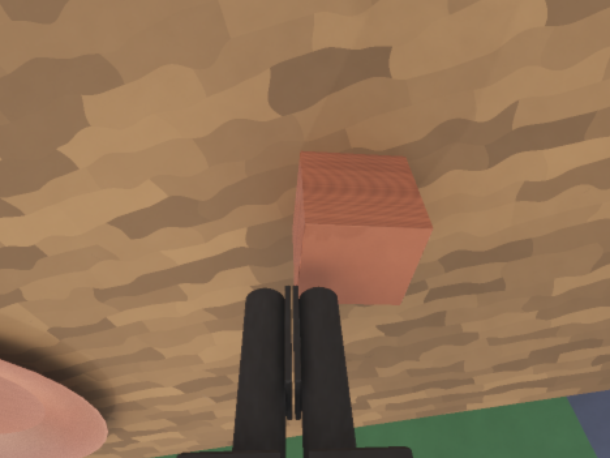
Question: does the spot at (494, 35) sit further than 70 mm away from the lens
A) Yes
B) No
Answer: A

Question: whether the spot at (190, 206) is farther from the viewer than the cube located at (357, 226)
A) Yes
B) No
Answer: A

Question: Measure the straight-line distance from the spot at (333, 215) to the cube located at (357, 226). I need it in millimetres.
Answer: 9 mm

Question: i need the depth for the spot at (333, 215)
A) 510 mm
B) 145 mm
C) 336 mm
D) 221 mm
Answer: B

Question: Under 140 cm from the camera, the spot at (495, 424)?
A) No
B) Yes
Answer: B

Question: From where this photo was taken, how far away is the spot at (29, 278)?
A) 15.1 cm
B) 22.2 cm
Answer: B

